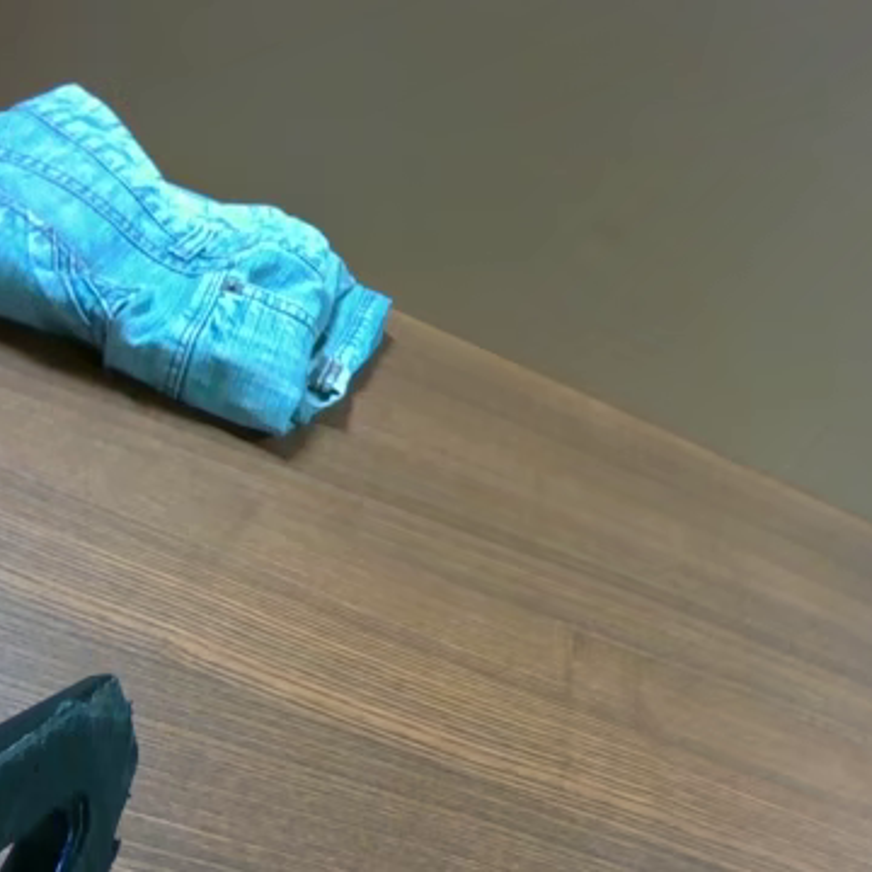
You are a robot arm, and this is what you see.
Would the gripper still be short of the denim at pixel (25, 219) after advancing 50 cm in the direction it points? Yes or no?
no

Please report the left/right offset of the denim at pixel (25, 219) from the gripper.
left 24.1 cm

